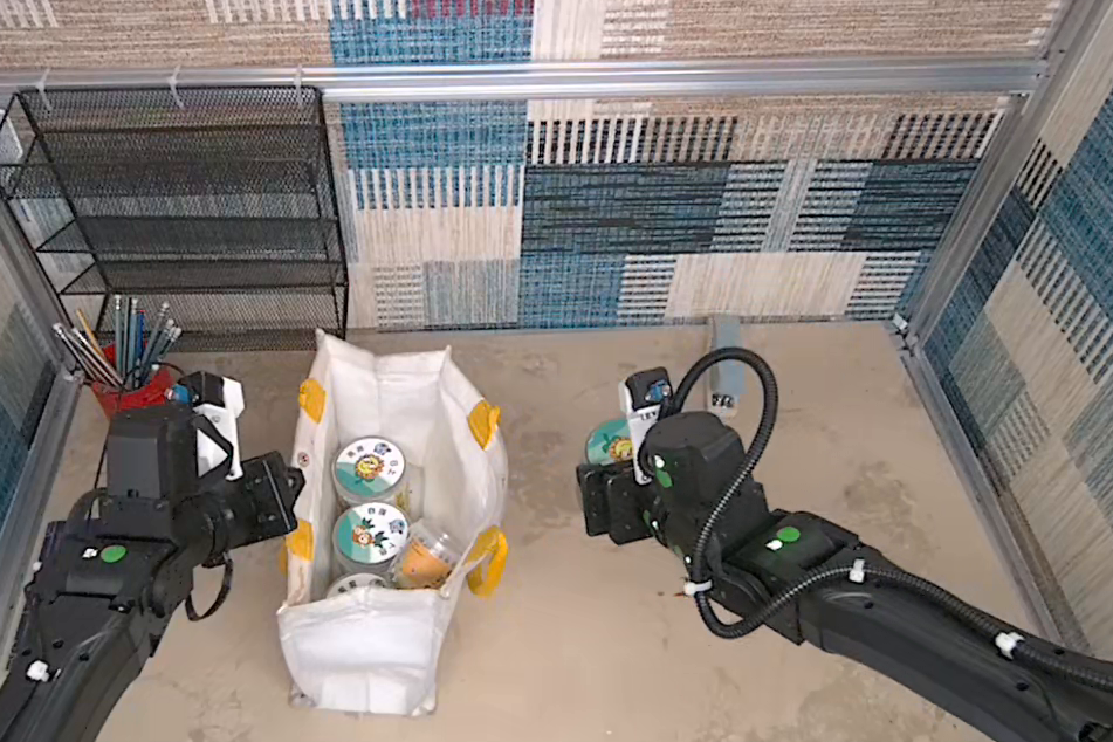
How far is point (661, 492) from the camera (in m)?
0.671
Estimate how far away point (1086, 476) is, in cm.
94.6
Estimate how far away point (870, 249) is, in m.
1.178
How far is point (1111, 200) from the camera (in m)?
0.896
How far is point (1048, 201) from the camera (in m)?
0.999
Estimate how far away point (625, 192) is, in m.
1.104
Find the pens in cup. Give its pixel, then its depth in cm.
(138, 351), 106.6 cm
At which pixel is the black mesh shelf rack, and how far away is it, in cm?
(121, 191), 109.0 cm
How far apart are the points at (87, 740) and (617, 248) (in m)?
0.887
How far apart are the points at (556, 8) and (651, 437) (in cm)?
50.6
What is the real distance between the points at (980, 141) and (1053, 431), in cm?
35.2
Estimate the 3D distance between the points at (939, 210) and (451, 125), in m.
0.631
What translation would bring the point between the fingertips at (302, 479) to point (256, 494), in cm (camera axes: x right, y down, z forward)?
-1.9, 0.6, -10.1
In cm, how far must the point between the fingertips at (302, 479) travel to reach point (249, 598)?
13.2
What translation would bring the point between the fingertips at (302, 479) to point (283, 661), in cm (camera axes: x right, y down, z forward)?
-1.5, 16.5, -1.3
